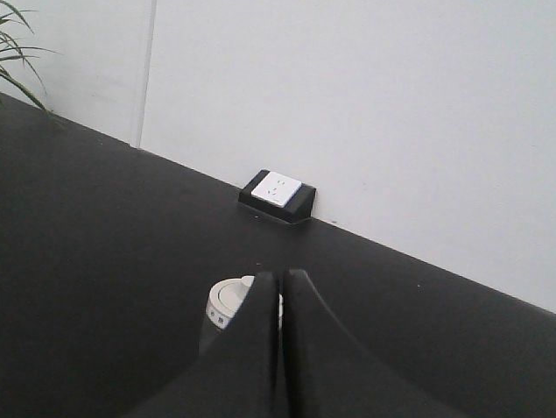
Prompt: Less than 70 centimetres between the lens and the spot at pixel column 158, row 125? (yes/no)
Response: no

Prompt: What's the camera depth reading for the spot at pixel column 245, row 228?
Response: 84 centimetres

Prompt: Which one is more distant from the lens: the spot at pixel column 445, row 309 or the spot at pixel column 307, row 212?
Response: the spot at pixel column 307, row 212

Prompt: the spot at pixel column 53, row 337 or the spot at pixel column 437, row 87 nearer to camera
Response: the spot at pixel column 53, row 337

